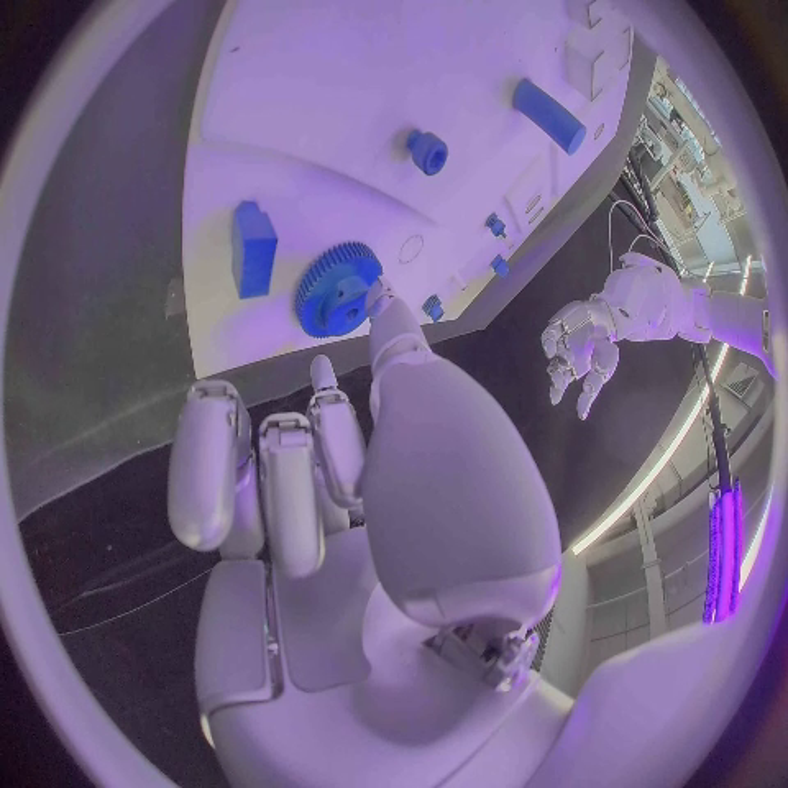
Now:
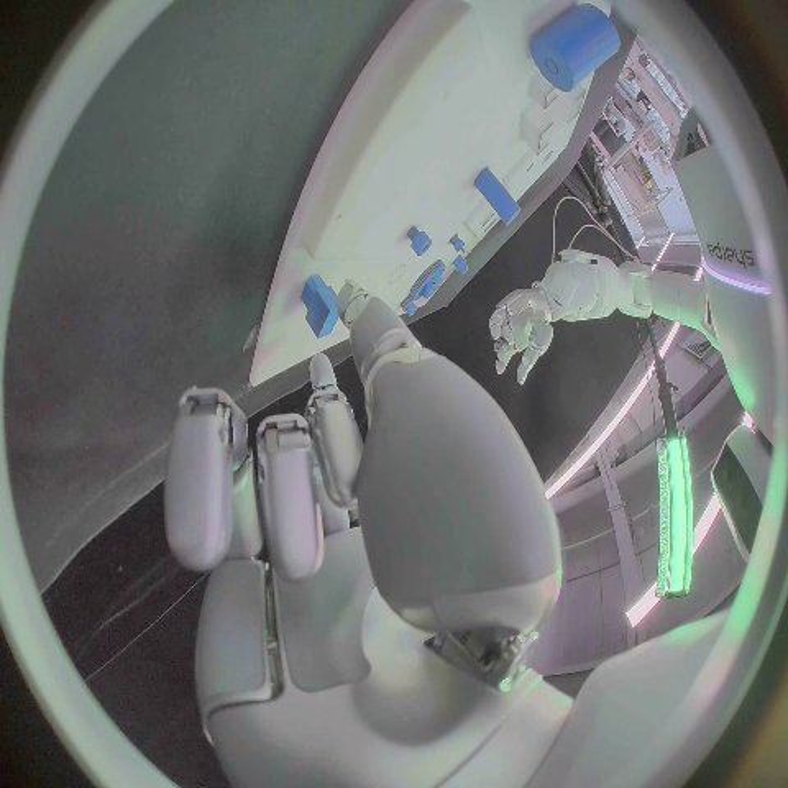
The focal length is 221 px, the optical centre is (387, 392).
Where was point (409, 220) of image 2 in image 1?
[407, 123]
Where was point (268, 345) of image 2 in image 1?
[204, 320]
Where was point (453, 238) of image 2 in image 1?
[491, 219]
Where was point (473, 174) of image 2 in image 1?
[510, 85]
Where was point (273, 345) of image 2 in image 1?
[213, 321]
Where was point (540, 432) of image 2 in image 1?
[579, 479]
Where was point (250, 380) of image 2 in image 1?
[196, 369]
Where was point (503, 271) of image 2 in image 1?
[547, 294]
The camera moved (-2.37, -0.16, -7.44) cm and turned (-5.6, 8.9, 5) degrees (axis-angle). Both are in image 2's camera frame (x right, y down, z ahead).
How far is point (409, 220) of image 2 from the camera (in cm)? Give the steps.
Match in image 1: (407, 123)
Lens distortion: too large to triangulate
Depth by eye ≈ 12.9 cm
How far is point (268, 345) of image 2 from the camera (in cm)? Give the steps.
Match in image 1: (204, 320)
Lens distortion: too large to triangulate
Depth by eye ≈ 14.5 cm
